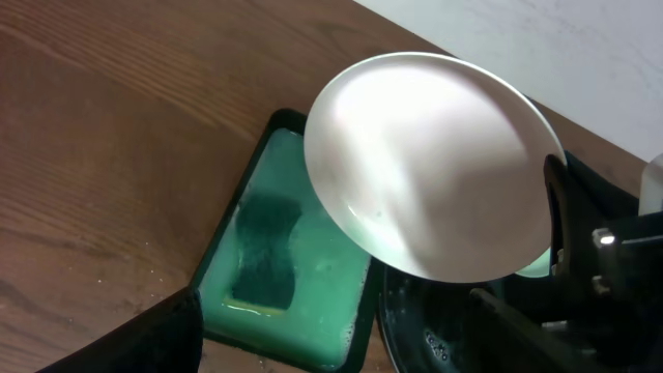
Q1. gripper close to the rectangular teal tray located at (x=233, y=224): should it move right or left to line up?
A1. Left

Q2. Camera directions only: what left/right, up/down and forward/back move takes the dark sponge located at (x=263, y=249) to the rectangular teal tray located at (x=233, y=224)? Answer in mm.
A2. 33 millimeters left, then 28 millimeters up, then 1 millimeter back

